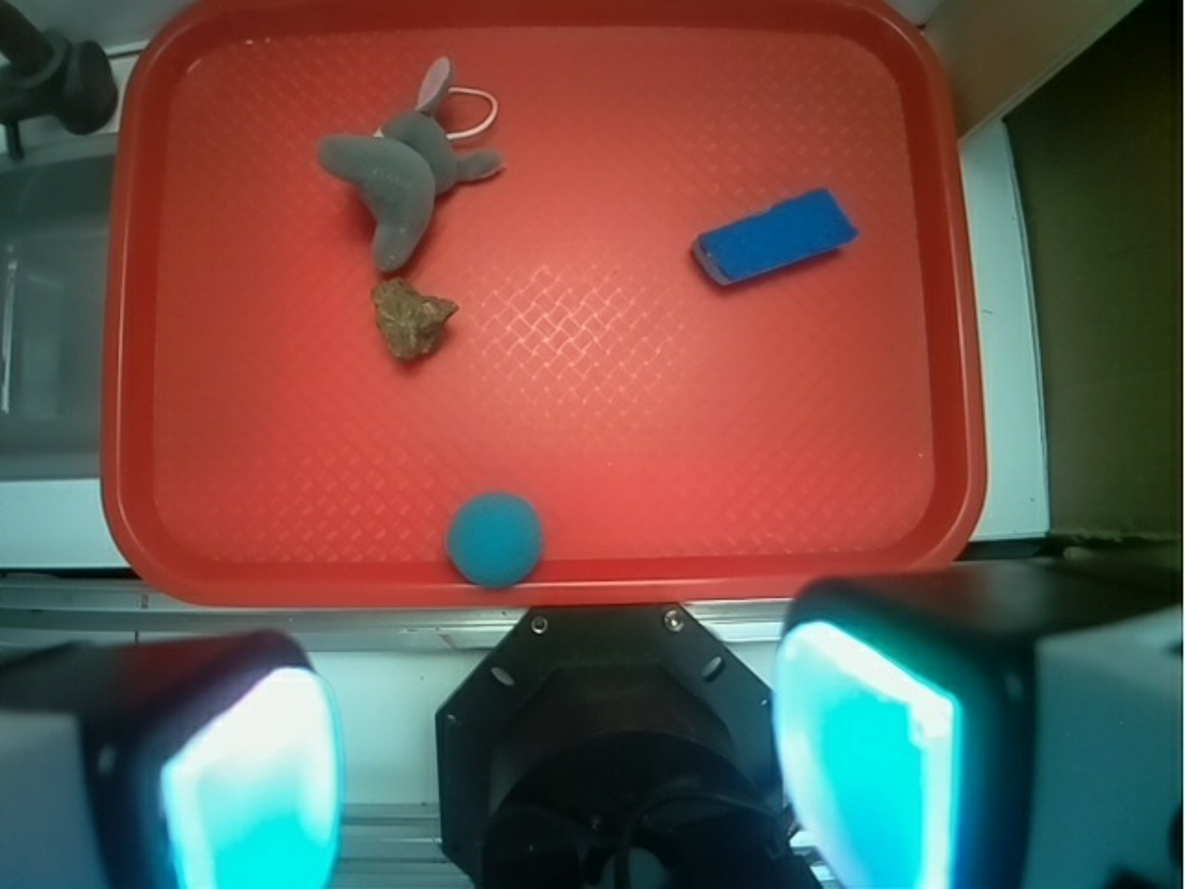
Input: Which border of the frame, left or right, lies nearest the sponge?
Output: Right
Input: Suppose the image is cut in two down the middle and only the right piece is saved. Is the part of the tray at 243,465 in the saved piece?
Output: No
